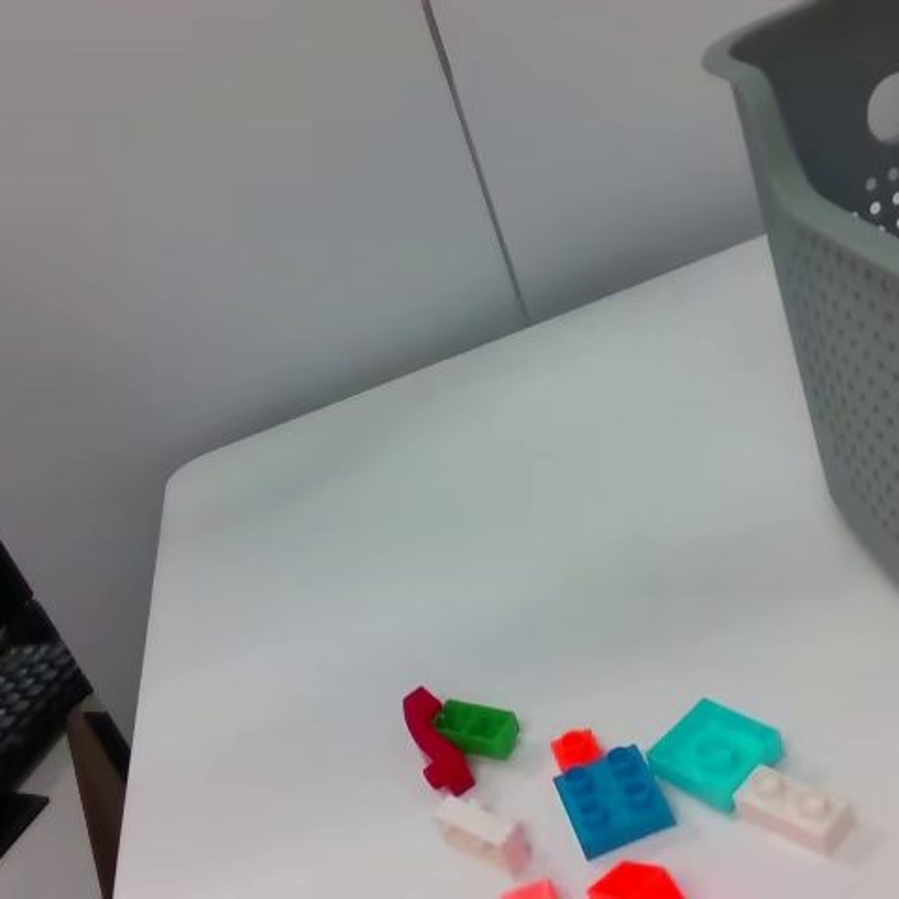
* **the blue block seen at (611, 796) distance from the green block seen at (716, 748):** 3.9 cm
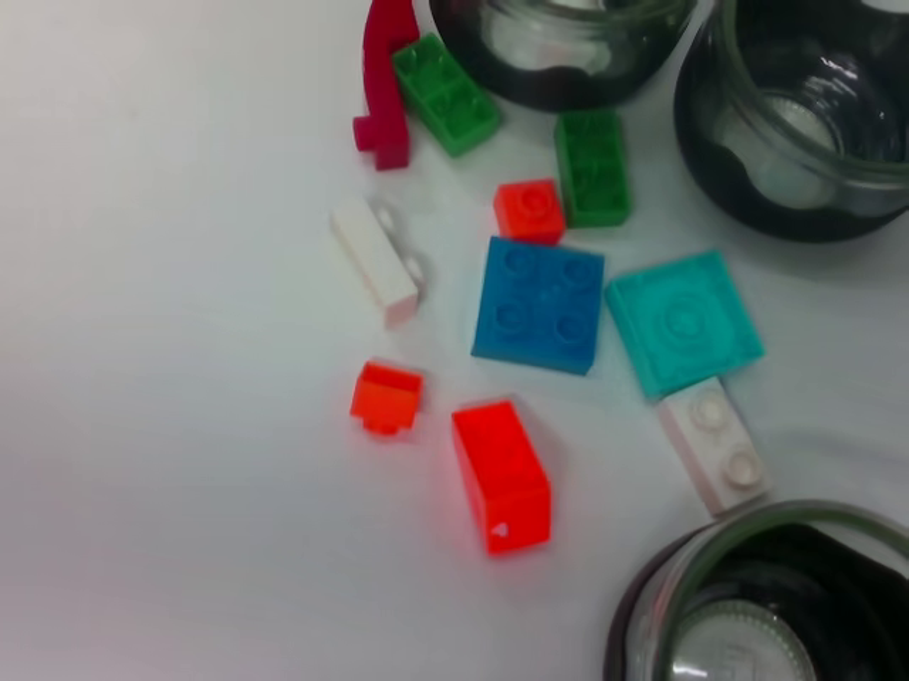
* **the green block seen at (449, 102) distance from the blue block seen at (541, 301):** 6.2 cm
